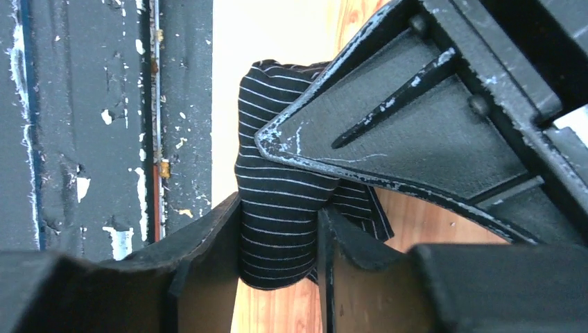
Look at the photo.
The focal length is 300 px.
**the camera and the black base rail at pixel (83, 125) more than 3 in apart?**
Yes.

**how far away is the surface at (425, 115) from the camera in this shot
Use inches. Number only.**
3.7

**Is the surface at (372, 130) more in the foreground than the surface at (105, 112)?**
Yes.

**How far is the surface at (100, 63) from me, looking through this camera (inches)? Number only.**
6.3

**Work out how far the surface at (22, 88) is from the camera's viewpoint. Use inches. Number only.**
6.3

